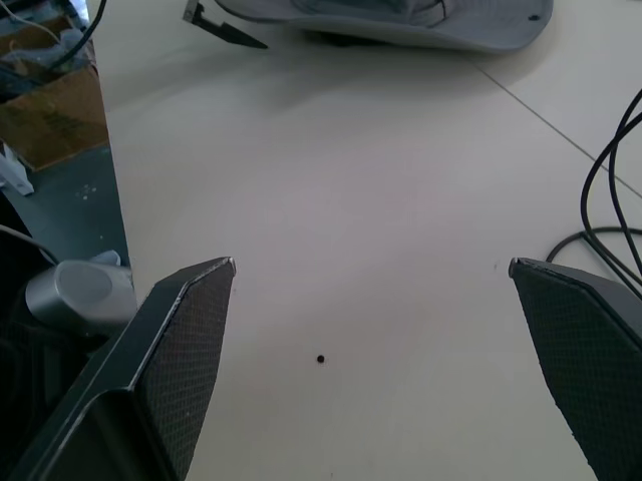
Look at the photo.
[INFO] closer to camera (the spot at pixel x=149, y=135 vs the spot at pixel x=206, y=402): the spot at pixel x=206, y=402
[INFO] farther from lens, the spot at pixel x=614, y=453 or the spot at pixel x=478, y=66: the spot at pixel x=478, y=66
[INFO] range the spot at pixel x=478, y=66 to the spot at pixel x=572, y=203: 18 centimetres
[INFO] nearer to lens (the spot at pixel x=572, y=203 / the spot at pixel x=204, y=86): the spot at pixel x=572, y=203
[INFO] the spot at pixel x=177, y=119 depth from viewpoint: 39 centimetres
